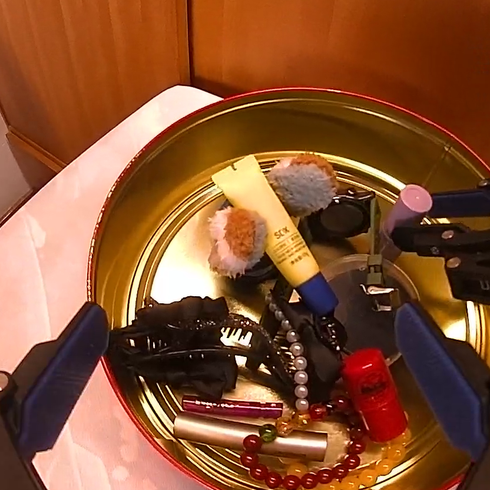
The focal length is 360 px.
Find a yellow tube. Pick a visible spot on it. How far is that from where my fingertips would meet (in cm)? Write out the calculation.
Where the fingertips would meet: at (249, 300), depth ≈ 13.1 cm
Yellow tube: at (242, 182), depth ≈ 20.4 cm
Forward = object depth − fingertip depth = 20.4 − 13.1 = 7.3 cm
Right of the fingertips ≈ -0.4 cm
Down from the fingertips ≈ -4.8 cm
Total distance = √(forward² + right² + down²) = √(7.3² + (-0.4)² + (-4.8)²) = 8.7 cm
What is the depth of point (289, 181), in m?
0.201
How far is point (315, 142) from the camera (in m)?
0.292
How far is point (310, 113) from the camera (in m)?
0.269
